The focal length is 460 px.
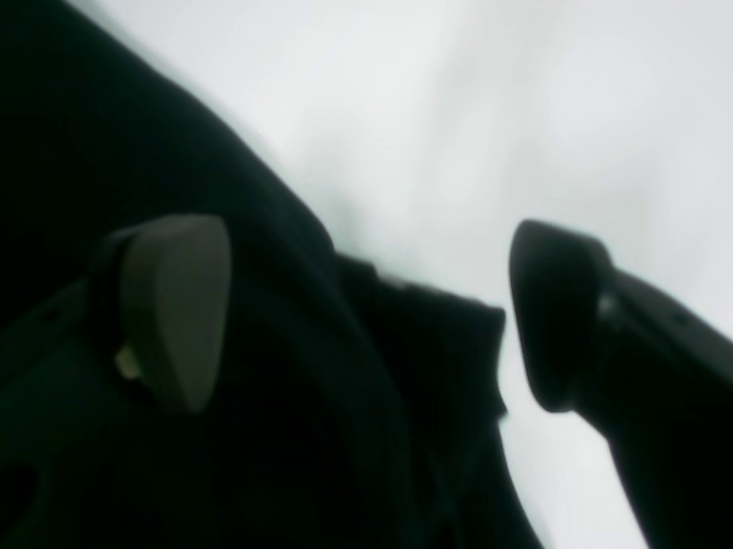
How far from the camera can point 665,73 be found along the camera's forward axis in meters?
0.223

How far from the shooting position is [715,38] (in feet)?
0.732

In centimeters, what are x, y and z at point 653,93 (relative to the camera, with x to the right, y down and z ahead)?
(14.1, -8.9, 22.3)

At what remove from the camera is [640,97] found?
0.223 m

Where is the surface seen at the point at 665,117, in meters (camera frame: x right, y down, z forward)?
(0.146, -0.077, 0.223)

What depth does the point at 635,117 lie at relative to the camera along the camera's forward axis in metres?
0.223

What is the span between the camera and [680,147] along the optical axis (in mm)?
222

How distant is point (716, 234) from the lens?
220 mm

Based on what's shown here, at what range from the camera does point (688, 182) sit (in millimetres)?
221

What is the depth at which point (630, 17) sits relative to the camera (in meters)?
0.225

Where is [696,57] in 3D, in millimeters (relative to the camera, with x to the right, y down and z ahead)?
(163, -107, 223)

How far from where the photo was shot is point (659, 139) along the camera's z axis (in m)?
0.222
